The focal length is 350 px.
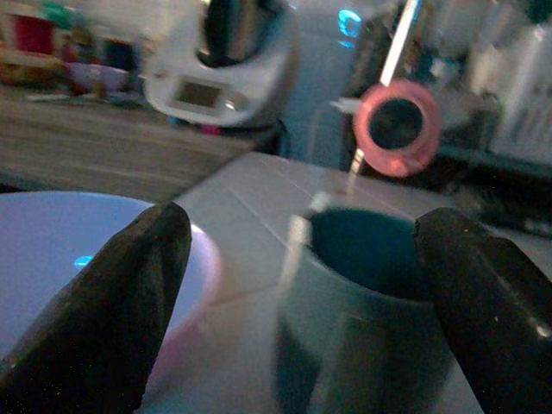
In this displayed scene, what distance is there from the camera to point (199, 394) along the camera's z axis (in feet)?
0.507

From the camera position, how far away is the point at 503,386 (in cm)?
6.5

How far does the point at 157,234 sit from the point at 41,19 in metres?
1.080

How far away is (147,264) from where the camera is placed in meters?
0.071

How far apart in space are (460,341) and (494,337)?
12mm

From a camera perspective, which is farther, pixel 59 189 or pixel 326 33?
pixel 326 33

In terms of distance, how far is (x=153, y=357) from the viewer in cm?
7.5

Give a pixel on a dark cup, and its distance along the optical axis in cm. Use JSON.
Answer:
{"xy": [366, 301], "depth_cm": 10.8}

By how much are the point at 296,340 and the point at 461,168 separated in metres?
0.561

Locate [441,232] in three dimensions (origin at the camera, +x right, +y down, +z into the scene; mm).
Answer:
(41, 8, 87)

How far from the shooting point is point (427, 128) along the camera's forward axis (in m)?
0.544

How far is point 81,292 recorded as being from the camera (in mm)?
61

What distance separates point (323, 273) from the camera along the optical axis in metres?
0.119

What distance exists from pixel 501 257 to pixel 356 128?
0.532 m

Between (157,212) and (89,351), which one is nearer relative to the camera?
(89,351)

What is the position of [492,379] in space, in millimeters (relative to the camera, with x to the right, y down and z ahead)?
(42, 35, 67)

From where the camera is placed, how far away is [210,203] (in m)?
0.378
